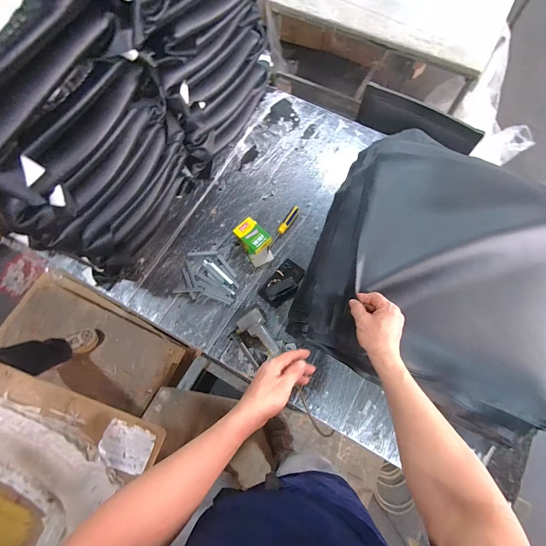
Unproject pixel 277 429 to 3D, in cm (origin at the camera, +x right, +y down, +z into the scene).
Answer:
(2.2, 66.5, 119.8)

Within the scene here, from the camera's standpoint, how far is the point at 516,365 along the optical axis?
0.590 m

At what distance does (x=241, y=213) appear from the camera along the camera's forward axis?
1081 mm

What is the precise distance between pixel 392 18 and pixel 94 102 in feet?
5.758

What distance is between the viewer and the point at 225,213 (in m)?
1.087

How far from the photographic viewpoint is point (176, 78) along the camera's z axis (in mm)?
844

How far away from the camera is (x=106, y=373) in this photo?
1.423 m

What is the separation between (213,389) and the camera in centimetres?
158.4

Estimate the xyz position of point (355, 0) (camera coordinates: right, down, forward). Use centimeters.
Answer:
(47.2, -154.3, 170.9)

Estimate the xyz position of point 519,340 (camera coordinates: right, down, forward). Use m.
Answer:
(0.527, 0.147, 0.597)

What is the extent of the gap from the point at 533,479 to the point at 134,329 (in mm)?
2149

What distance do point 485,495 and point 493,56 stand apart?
232.5 cm

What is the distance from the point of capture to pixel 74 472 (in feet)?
1.628

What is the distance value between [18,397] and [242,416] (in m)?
0.505

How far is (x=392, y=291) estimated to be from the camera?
0.617m

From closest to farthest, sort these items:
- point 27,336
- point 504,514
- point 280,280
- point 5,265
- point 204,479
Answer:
point 504,514 < point 204,479 < point 280,280 < point 27,336 < point 5,265

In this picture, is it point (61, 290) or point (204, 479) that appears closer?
point (204, 479)

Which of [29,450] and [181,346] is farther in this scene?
[181,346]

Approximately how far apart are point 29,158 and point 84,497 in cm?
60.8

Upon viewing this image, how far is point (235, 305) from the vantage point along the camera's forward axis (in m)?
0.959

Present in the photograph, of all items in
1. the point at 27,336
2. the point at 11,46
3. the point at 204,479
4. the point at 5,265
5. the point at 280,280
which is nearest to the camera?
the point at 204,479

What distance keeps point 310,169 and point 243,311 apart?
0.603 meters

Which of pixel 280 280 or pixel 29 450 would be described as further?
pixel 280 280
